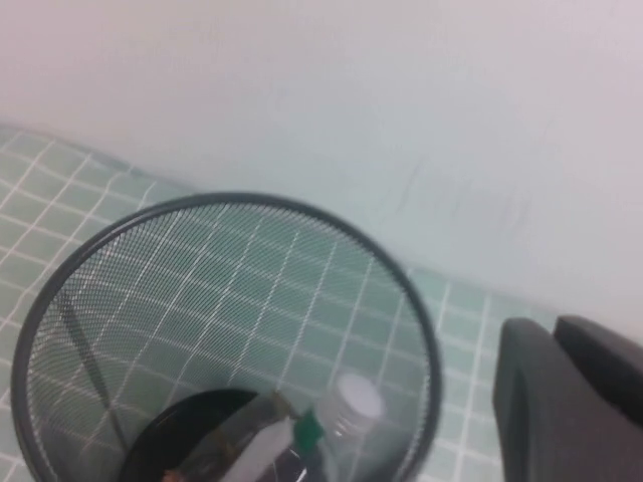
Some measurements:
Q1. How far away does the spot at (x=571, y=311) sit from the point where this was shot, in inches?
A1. 29 inches

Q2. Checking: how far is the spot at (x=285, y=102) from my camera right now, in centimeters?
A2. 65 centimeters

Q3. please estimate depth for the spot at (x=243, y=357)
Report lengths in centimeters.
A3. 69 centimeters

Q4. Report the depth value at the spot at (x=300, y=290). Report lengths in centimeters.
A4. 72 centimeters

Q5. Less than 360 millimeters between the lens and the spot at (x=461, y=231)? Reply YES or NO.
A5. NO

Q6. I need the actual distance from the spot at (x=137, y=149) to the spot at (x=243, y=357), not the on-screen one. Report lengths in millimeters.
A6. 307 millimeters

